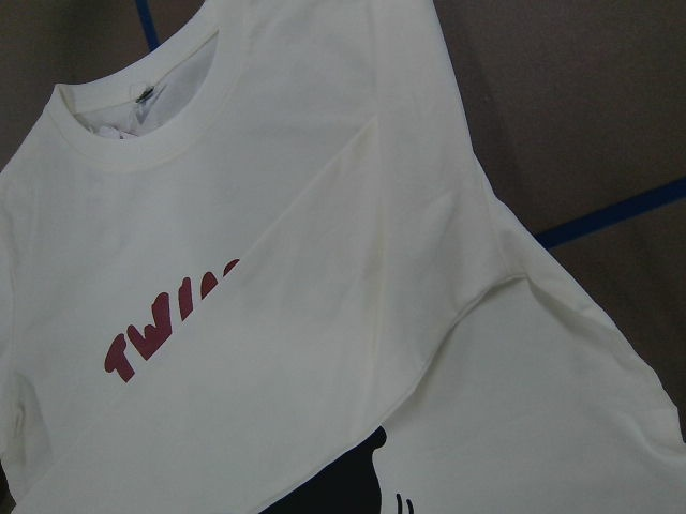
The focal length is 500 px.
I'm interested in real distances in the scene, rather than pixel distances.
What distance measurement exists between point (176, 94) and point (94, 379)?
23.2 cm

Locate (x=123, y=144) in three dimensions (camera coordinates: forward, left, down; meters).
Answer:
(0.394, 0.175, -0.089)

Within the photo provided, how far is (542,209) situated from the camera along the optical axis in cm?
27.8

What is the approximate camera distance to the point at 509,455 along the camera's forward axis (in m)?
0.27

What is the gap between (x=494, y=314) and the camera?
28.4 cm

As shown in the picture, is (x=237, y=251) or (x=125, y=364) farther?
(x=125, y=364)

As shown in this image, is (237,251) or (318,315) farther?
(237,251)

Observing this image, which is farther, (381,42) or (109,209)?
(109,209)

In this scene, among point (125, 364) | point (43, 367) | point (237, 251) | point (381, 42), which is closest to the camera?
point (381, 42)

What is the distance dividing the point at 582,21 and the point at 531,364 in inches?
7.58

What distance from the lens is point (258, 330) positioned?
0.34 metres

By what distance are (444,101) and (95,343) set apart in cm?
31.9

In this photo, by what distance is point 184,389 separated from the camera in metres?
0.36

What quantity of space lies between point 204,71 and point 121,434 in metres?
0.28

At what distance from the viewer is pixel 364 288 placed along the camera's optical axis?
309 millimetres

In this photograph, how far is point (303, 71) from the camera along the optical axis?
1.107 ft

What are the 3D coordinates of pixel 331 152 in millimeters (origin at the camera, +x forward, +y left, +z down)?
(328, 8, -68)

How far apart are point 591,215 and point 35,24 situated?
480 mm

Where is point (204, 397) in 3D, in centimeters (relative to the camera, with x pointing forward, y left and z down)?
(35.1, 9.9, 10.1)

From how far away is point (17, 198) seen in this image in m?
0.44

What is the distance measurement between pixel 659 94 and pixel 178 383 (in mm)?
352

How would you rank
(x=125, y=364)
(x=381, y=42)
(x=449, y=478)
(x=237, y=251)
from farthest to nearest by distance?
(x=125, y=364)
(x=237, y=251)
(x=381, y=42)
(x=449, y=478)

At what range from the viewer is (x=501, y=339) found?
28.1cm
